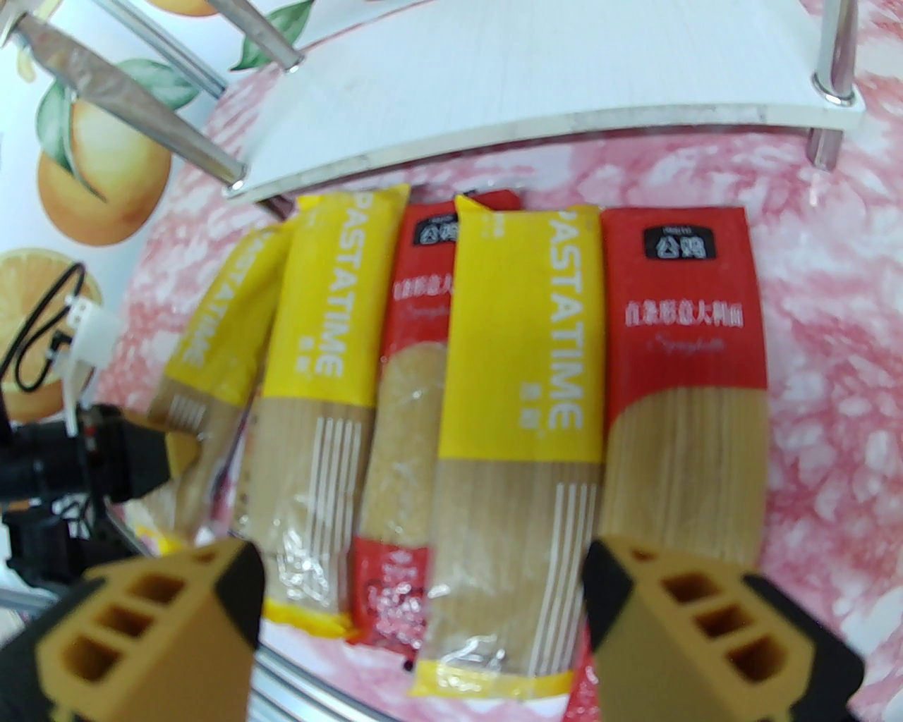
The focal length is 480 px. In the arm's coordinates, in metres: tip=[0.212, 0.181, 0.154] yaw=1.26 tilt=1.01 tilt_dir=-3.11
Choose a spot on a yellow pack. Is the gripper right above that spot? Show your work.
Yellow pack: pixel (525, 382)
Spot straight below the gripper: (560, 556)
Error right in the image ≈ -0.010 m
Error up in the image ≈ 0.084 m
Image right, in the arm's axes = (cos(yaw), sin(yaw)) = (cos(1.26), sin(1.26)) = (0.306, 0.952)
Image up, in the arm's axes = (-sin(yaw), cos(yaw)) = (-0.952, 0.306)
Move = error right × image right + error up × image up = -0.010 × (0.306, 0.952) + 0.084 × (-0.952, 0.306) = (-0.083, 0.016) m
New position = tip + move = (0.212, 0.181) + (-0.083, 0.016) = (0.129, 0.197) m
Length of the move = √((-0.083)² + 0.016²) = 0.085 m
Lined up (within 0.02 m)? 0.085 ≥ 0.02, so no
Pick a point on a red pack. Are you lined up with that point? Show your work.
Red pack: pixel (390, 572)
Spot straight below the gripper: (560, 556)
Error right in the image ≈ -0.091 m
Error up in the image ≈ -0.006 m
Image right, in the arm's axes = (cos(yaw), sin(yaw)) = (cos(1.26), sin(1.26)) = (0.306, 0.952)
Image up, in the arm's axes = (-sin(yaw), cos(yaw)) = (-0.952, 0.306)
Move = error right × image right + error up × image up = -0.091 × (0.306, 0.952) + (-0.006) × (-0.952, 0.306) = (-0.022, -0.088) m
New position = tip + move = (0.212, 0.181) + (-0.022, -0.088) = (0.190, 0.093) m
Length of the move = √((-0.022)² + (-0.088)²) = 0.091 m
Lined up (within 0.02 m)? 0.091 ≥ 0.02, so no
